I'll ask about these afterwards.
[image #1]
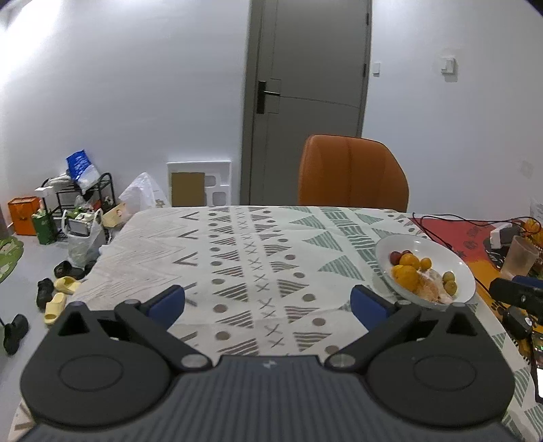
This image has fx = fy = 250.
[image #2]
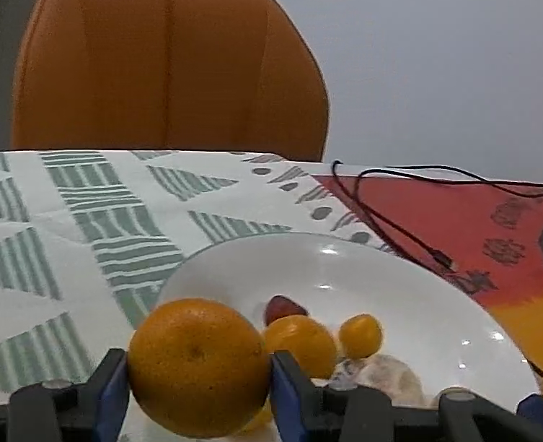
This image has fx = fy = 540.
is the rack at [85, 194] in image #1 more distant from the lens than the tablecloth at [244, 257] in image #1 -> Yes.
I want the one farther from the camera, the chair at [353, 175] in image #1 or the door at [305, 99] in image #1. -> The door is the farther one.
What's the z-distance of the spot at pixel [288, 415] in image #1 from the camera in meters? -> Its depth is about 0.04 m.
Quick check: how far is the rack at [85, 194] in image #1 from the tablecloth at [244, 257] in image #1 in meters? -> Best guess: 1.70 m.
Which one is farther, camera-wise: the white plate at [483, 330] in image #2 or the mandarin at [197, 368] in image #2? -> The white plate.
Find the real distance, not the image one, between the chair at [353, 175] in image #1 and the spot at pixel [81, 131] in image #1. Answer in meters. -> I get 1.88 m.
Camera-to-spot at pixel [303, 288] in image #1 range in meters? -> 0.37 m or so.
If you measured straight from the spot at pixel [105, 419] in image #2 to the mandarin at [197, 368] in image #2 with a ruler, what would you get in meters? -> approx 0.03 m
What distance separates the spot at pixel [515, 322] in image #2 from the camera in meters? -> It's 0.39 m away.
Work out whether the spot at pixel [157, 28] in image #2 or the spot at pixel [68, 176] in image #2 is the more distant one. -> The spot at pixel [157, 28] in image #2 is further away.
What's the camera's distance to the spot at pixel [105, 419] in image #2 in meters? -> Looks like 0.10 m.
